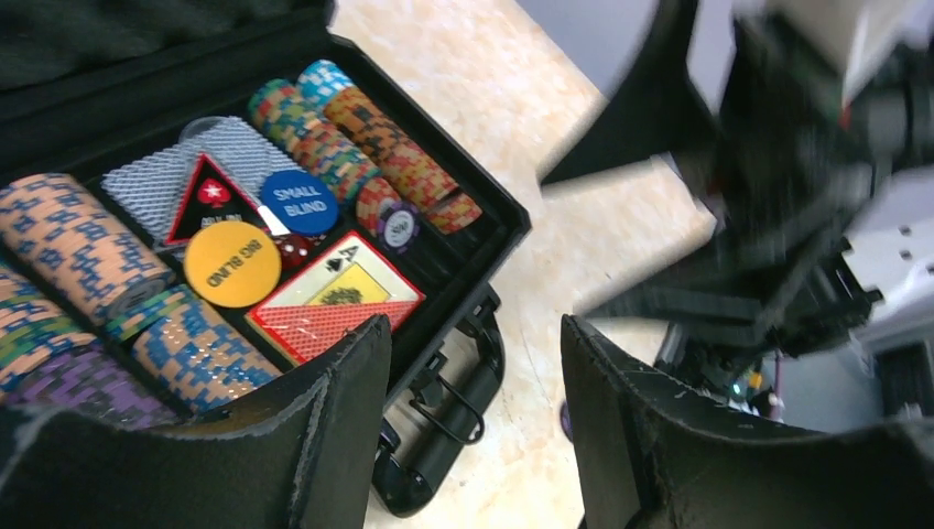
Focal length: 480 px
Can I get the width of the blue button @ column 296, row 195? Tell me briefly.
=> Looks like 49 millimeters.
Please report the distance between the lens and the blue button @ column 296, row 195. Tell me briefly.
=> The camera is 301 millimeters from the blue button @ column 296, row 195.
Give the depth of the yellow button @ column 231, row 254 relative to the camera. Tell me briefly.
=> Around 257 millimeters.
